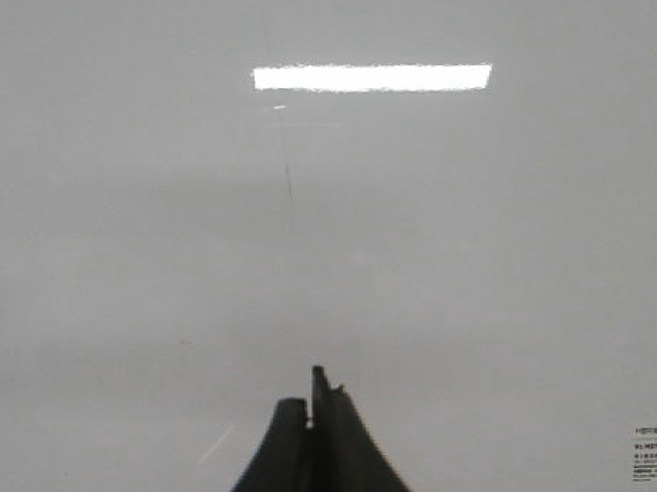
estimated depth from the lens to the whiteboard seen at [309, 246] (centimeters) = 30
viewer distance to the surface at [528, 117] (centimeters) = 29
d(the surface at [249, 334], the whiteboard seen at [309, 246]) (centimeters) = 5
